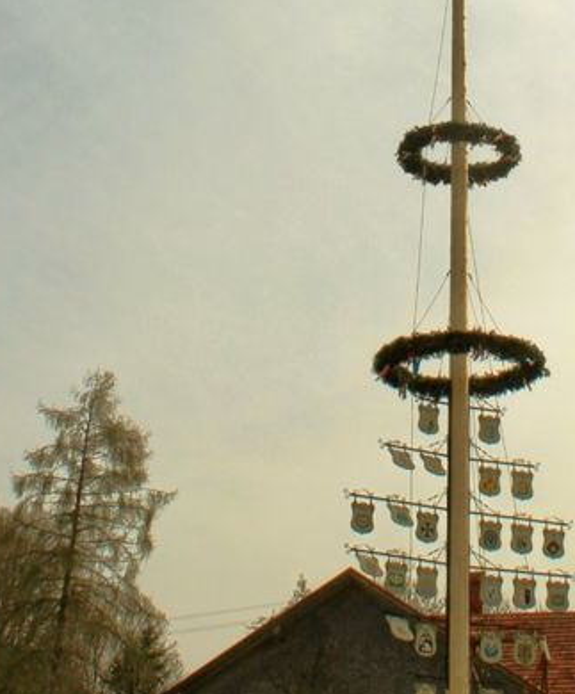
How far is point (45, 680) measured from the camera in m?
44.3

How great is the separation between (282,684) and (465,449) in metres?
9.49

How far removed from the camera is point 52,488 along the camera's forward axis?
46699 mm

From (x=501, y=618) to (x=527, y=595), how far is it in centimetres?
1032

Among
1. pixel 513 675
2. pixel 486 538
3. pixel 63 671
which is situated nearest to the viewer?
pixel 486 538

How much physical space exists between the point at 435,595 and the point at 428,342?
14.6 ft

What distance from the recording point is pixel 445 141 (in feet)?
92.1

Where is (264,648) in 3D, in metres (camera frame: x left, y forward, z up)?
(0.49, 34.14, -6.73)

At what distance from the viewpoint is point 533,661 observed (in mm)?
27432

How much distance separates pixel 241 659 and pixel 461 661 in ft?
31.8

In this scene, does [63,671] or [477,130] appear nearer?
[477,130]

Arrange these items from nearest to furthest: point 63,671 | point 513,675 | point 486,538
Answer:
1. point 486,538
2. point 513,675
3. point 63,671

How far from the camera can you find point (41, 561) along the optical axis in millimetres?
45825

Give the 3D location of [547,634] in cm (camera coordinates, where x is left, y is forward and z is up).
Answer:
(-673, 3889, -743)

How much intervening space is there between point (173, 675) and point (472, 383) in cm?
3587

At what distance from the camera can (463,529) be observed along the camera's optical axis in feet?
86.4

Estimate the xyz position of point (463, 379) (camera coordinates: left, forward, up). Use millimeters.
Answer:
(-3193, 27099, -598)

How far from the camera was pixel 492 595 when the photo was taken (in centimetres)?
2722

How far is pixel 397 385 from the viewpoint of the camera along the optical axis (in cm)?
2784

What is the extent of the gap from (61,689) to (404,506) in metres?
20.3

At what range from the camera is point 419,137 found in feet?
92.1

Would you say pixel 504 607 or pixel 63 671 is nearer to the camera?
pixel 504 607

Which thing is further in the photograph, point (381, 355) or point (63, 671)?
point (63, 671)
